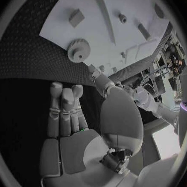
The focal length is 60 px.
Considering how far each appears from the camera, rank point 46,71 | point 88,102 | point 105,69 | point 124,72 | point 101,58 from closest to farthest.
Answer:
point 46,71 < point 101,58 < point 105,69 < point 124,72 < point 88,102

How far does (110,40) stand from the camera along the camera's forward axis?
0.451 feet

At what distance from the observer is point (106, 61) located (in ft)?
0.757

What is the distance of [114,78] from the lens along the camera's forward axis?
0.511m

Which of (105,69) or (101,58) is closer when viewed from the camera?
(101,58)

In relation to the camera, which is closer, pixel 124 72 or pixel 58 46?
pixel 58 46

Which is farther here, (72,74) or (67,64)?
(72,74)

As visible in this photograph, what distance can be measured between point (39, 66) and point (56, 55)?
62 millimetres

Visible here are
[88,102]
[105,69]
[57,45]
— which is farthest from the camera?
[88,102]

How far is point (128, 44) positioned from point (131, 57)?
95mm

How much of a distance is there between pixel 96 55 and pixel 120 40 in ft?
0.296

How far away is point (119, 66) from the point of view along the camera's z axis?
29.6cm

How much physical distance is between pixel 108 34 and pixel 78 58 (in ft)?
0.311

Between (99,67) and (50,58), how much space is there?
19.7cm

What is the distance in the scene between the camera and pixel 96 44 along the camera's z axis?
5.47 inches

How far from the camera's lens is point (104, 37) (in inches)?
4.94

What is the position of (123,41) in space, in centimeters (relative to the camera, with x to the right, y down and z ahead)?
(9.7, -13.2, 14.2)

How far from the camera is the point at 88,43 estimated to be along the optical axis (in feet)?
0.403

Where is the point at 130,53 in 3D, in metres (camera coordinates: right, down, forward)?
(0.161, -0.138, 0.200)

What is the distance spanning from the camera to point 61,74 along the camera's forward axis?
203 millimetres

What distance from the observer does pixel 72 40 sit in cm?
10.6

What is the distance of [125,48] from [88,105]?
835mm

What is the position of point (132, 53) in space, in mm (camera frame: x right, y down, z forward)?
(175, -142, 202)
